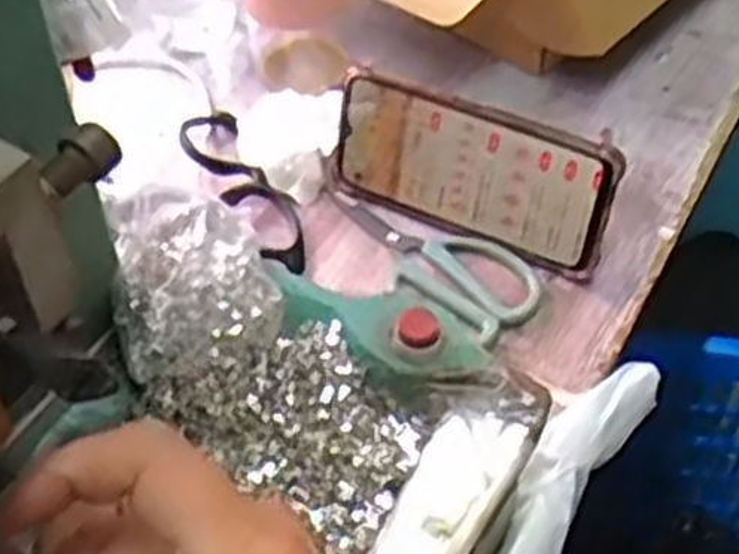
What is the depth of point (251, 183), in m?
0.64
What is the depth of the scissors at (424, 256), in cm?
62.8
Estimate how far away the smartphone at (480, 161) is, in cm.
61.8
